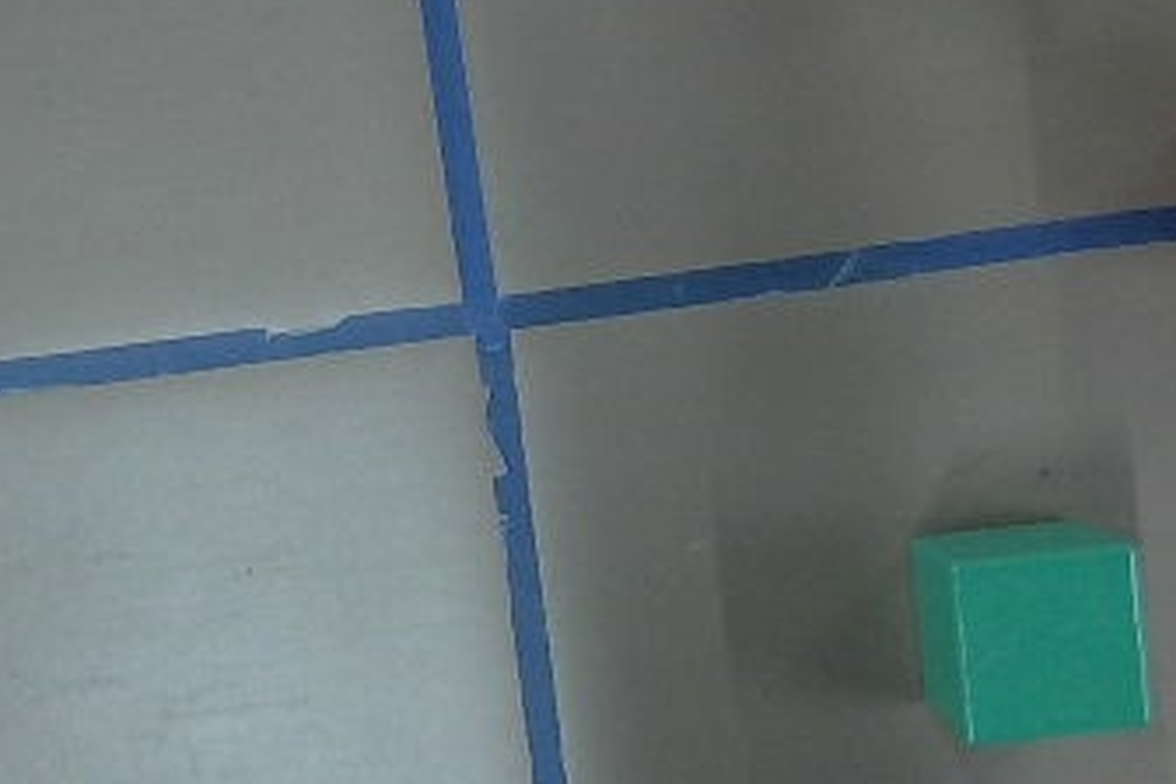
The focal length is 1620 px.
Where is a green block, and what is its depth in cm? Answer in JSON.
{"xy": [1034, 610], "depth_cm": 42.0}
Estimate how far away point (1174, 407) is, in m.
0.461
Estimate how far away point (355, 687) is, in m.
0.464
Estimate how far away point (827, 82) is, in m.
0.449
